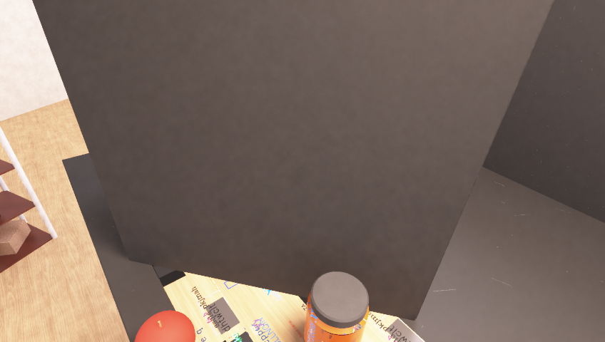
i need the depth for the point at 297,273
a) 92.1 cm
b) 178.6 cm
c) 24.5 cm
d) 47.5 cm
d
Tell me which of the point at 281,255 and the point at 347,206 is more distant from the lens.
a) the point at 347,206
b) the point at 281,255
b
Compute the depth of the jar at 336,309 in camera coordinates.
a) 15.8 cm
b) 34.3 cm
b
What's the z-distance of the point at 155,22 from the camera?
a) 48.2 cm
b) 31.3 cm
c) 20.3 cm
b
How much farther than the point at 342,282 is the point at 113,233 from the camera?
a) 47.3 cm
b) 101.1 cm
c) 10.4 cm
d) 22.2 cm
d
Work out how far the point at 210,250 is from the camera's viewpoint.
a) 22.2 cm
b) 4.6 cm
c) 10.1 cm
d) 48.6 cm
d
